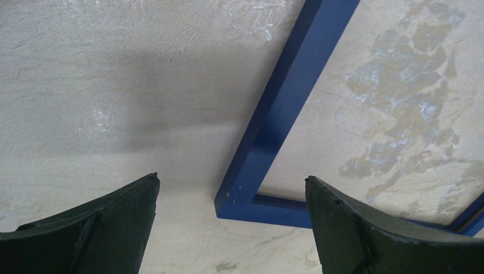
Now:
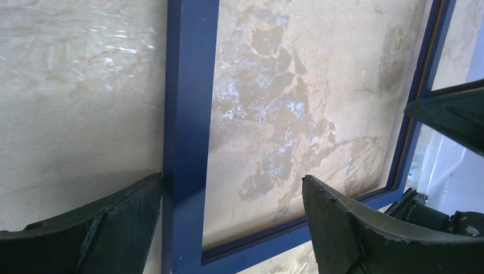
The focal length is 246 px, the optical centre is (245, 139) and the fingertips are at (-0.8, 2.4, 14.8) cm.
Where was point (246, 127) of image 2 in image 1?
[371, 113]
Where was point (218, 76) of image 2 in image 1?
[368, 61]
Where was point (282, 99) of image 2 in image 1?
[416, 97]
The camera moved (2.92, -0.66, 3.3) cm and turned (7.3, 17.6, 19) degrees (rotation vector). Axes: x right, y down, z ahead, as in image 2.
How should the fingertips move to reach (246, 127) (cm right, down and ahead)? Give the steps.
In image 1: (371, 113)
Lens distortion: small
With the camera's turn undone = (371, 113) rotated by (-7.3, -17.6, -19) degrees = (278, 121)
Shift in x = 278 - 246 = 32 px
Pixels from centre = 278 - 245 = 33 px
Depth = (focal length · move right - pixels from centre · move ahead) / shift = (246 · 2.92 - 33 · 3.3) / 32 = (718.32 - 108.9) / 32 = 609.42 / 32 = 19.0 cm
Right of the camera = (x - centre x) · depth / focal length = (246 - 245) · 19.0 / 246 = 0.1 cm
Down from the camera = (y - centre y) · depth / focal length = (127 - 139) · 19.0 / 246 = -0.9 cm
From the fingertips = (right, down, depth) - fingertips = (0.1, -0.9, 19.0) - (-0.8, 2.4, 14.8) = (0.9, -3.3, 4.2) cm
Between the fingers? no
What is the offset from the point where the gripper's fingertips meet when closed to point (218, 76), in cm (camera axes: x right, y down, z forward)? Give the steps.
In image 1: (368, 61)
Lens distortion: small
With the camera's turn undone = (368, 61) rotated by (-7.3, -17.6, -19) degrees = (260, 79)
Shift in x = 260 - 218 = 42 px
Pixels from centre = 260 - 245 = 15 px
Depth = (focal length · move right - pixels from centre · move ahead) / shift = (246 · 2.92 - 15 · 3.3) / 42 = (718.32 - 49.5) / 42 = 668.82 / 42 = 15.9 cm
Right of the camera = (x - centre x) · depth / focal length = (218 - 245) · 15.9 / 246 = -1.7 cm
Down from the camera = (y - centre y) · depth / focal length = (76 - 139) · 15.9 / 246 = -4.1 cm
From the fingertips = (right, down, depth) - fingertips = (-1.7, -4.1, 15.9) - (-0.8, 2.4, 14.8) = (-0.9, -6.5, 1.1) cm
Between the fingers? no
